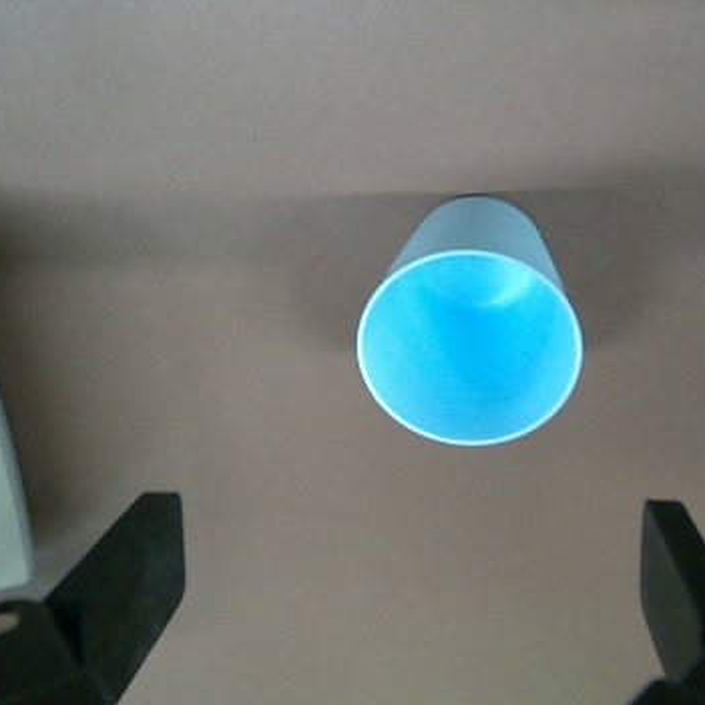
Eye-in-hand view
[request] Give me the fingertip distance to the light-blue cup at [466, 330].
A: 873 mm B: 181 mm C: 397 mm D: 1920 mm
[reply] B
